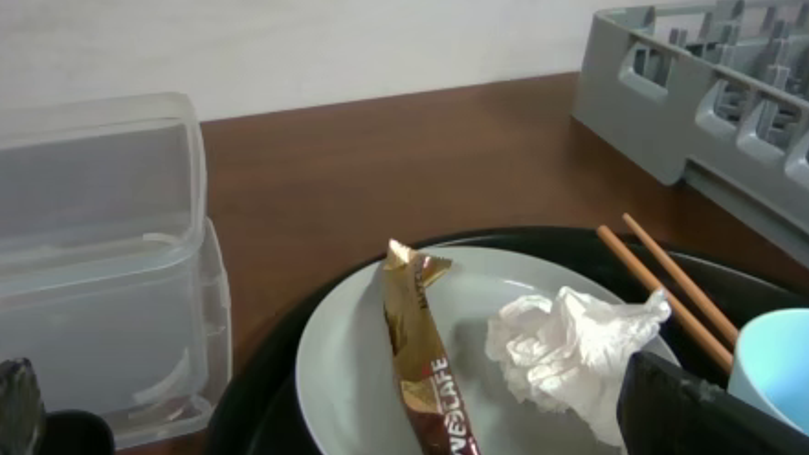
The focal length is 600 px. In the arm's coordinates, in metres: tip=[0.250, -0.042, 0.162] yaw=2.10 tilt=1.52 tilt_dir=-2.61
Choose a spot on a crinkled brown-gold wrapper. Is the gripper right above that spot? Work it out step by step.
Crinkled brown-gold wrapper: pixel (430, 386)
Where the gripper would land: below the picture
Gap right in the picture ≈ 0.040 m
Gap up in the picture ≈ 0.125 m
Picture right, in the arm's axes = (cos(yaw), sin(yaw)) = (cos(2.10), sin(2.10)) = (-0.505, 0.863)
Picture up, in the arm's axes = (-sin(yaw), cos(yaw)) = (-0.863, -0.505)
Move = gap right × picture right + gap up × picture up = 0.040 × (-0.505, 0.863) + 0.125 × (-0.863, -0.505) = (-0.128, -0.029) m
Target = tip + move = (0.250, -0.042) + (-0.128, -0.029) = (0.122, -0.071) m
Distance to move = √((-0.128)² + (-0.029)²) = 0.131 m
Lined up (within 0.02 m)? 0.131 ≥ 0.02, so no
